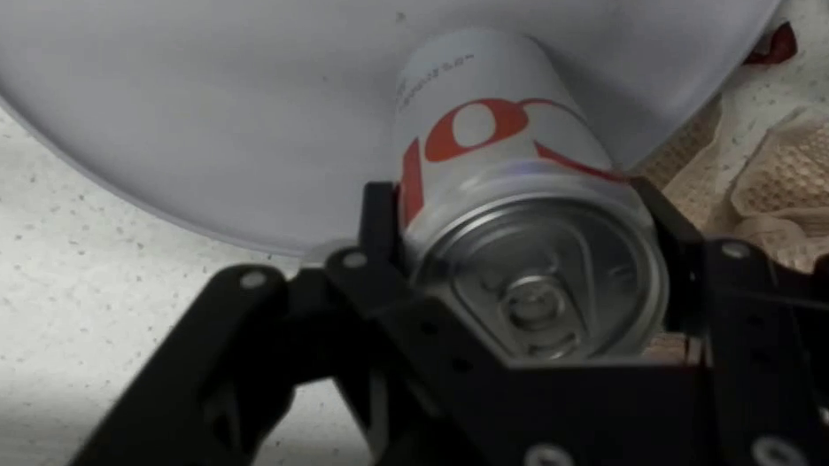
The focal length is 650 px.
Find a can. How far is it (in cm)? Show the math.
Pixel: (529, 239)
Opposite edges: (399, 213), (625, 179)
Span in pixels = sqrt((625 - 399)**2 + (213 - 179)**2) = 229 px
True span ~ 5.0 cm
Depth = focal length * true span / span in pixels = 650 * 5.0 / 229 = 14.2 cm
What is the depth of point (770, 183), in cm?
25.2
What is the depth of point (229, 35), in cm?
21.1
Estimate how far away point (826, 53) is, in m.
0.226
